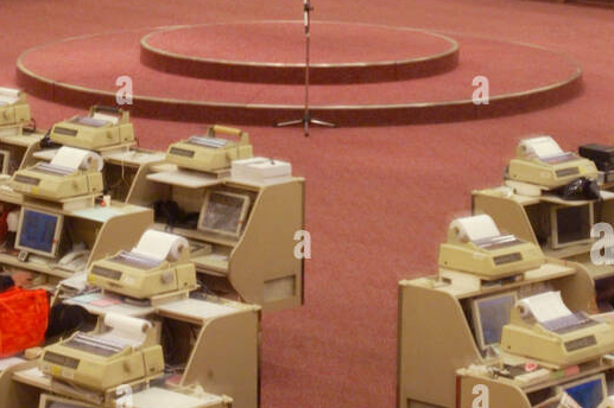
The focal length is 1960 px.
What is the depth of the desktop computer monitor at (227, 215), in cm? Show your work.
Edges: (230, 191), (219, 237)
True size ≈ 24.6 cm
Apparent size = √((230 - 219)² + (237 - 191)²) = 47 px
Distance from the camera = focal length · true size / apparent size = 1960 · 24.6 / 47 = 1025.9 cm
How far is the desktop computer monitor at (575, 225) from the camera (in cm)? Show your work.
Edges: (572, 204), (572, 244)
True size ≈ 20.1 cm
Apparent size = 244 - 204 = 40 px
Distance from the camera = focal length · true size / apparent size = 1960 · 20.1 / 40 = 984.9 cm
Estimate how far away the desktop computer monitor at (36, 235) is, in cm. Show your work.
Edges: (43, 209), (35, 254)
True size ≈ 22.4 cm
Apparent size = √((43 - 35)² + (254 - 209)²) = 46 px
Distance from the camera = focal length · true size / apparent size = 1960 · 22.4 / 46 = 954.4 cm
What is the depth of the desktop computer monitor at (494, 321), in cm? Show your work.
Edges: (506, 293), (481, 351)
True size ≈ 26.6 cm
Apparent size = √((506 - 481)² + (351 - 293)²) = 63 px
Distance from the camera = focal length · true size / apparent size = 1960 · 26.6 / 63 = 827.6 cm
